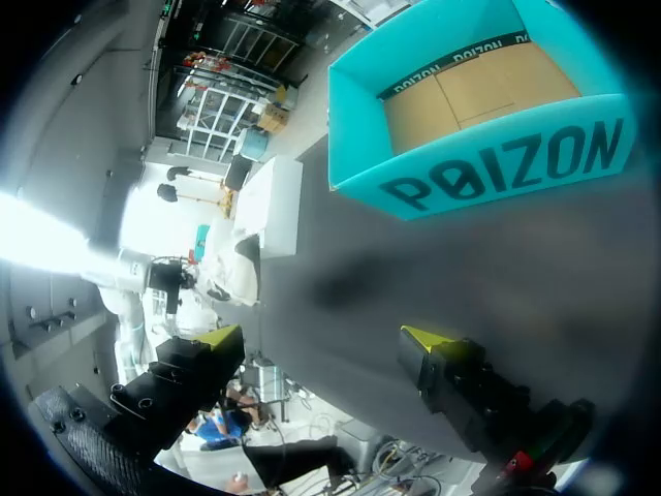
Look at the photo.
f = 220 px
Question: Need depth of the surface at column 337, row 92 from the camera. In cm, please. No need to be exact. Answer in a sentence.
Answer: I'd estimate 29 centimetres.

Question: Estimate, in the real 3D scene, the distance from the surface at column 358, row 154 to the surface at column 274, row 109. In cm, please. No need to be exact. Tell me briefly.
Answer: approx 330 centimetres

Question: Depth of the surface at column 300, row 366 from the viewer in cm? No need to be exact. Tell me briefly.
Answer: 54 centimetres or so.

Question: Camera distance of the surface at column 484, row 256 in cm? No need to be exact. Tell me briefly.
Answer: 23 centimetres, roughly.

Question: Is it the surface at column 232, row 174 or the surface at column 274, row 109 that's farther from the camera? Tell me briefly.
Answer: the surface at column 274, row 109

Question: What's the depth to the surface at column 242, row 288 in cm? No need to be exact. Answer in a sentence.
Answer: That's 32 centimetres.

